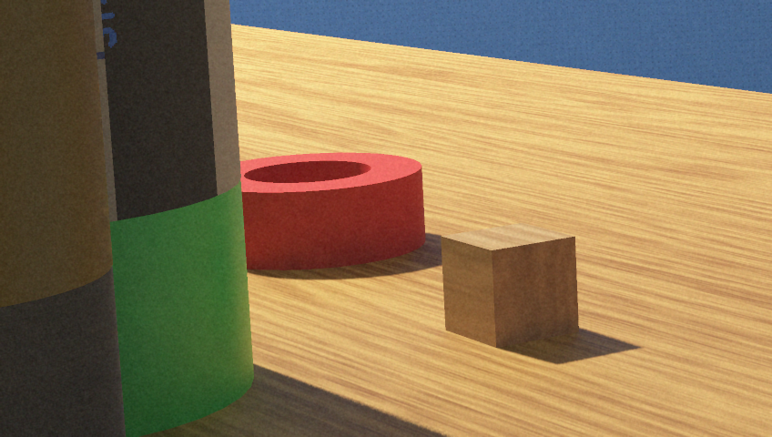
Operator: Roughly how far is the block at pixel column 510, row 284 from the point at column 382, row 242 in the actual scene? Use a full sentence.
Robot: Measured point to point, the block at pixel column 510, row 284 and the point at column 382, row 242 are 0.096 m apart.
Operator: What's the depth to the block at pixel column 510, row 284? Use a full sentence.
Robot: Looking through the camera, the block at pixel column 510, row 284 is about 0.469 m away.
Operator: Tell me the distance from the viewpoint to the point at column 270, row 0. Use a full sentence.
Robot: The point at column 270, row 0 appears at a camera distance of 3.179 m.
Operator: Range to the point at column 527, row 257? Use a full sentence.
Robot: The depth of the point at column 527, row 257 is 0.470 m.
